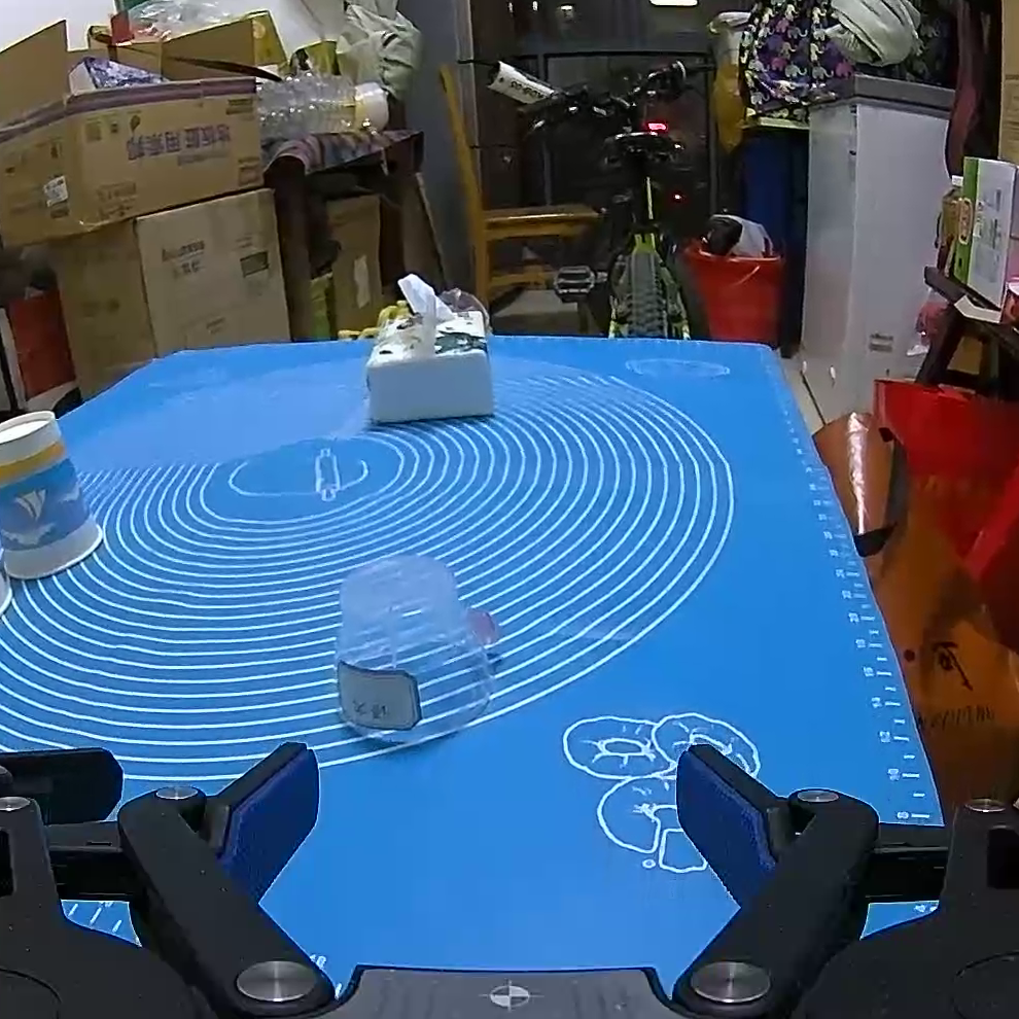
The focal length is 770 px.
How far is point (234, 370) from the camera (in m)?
0.73
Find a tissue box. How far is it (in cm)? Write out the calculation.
Pixel: (422, 376)
Edge pixels: (365, 372), (488, 362)
Span in pixels = √((488 − 365)² + (372 − 362)²) = 123 px
Actual span ≈ 8.9 cm
Distance from the camera = focal length × actual span / span in pixels = 770 × 8.9 / 123 = 55.7 cm
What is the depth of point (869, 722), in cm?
26.7
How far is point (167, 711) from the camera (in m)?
0.30
